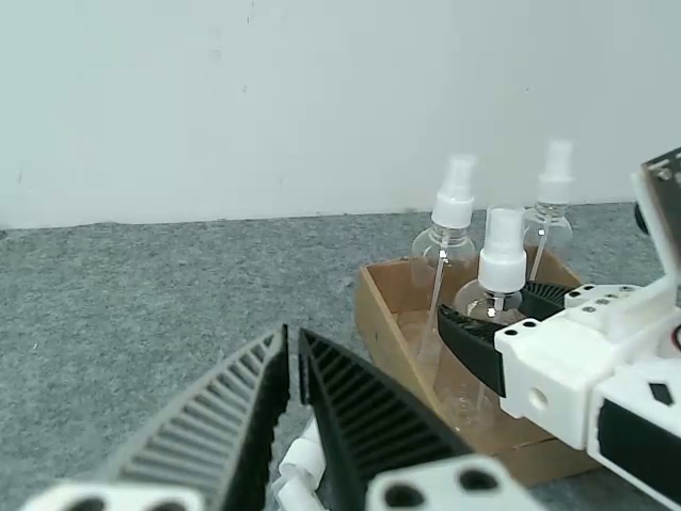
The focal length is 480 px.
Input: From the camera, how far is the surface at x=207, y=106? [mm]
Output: 424 mm
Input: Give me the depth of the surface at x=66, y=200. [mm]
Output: 445 mm
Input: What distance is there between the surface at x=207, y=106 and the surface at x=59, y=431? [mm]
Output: 279 mm
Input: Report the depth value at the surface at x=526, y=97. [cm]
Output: 48.7 cm
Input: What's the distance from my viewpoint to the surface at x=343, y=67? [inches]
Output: 16.9 in
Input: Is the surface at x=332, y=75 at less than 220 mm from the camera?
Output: no
